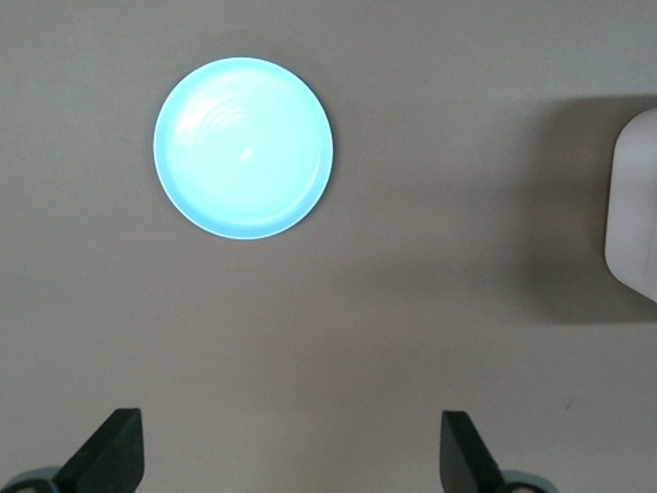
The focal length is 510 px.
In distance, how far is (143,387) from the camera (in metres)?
0.59

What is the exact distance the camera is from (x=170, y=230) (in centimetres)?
55.4

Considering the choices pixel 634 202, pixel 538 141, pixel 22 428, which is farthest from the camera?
pixel 22 428

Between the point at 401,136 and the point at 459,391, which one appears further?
the point at 459,391

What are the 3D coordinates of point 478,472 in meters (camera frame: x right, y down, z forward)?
(0.034, 0.052, 0.116)

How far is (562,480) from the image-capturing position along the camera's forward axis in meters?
0.64

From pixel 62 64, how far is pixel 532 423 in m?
0.67

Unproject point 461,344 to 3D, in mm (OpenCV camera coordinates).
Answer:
(156, 115, 595)

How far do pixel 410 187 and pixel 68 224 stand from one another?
1.236 ft

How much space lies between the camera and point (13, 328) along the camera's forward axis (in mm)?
568

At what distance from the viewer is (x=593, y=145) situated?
0.56 metres

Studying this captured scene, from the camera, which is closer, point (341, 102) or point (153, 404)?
point (341, 102)

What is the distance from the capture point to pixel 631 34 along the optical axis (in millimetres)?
533

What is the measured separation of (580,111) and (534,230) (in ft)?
0.45

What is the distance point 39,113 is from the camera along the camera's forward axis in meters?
0.52

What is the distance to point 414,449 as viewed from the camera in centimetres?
62.0

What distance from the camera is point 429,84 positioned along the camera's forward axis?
21.07 inches

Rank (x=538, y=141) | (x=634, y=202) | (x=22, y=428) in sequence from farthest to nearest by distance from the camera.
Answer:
(x=22, y=428) → (x=538, y=141) → (x=634, y=202)

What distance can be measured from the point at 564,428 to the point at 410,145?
0.40 metres

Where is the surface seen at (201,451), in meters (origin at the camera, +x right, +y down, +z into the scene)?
(-0.154, 0.249, 0.609)

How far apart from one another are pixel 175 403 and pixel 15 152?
1.083 feet

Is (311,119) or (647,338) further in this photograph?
(647,338)

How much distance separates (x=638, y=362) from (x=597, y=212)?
19.6 cm
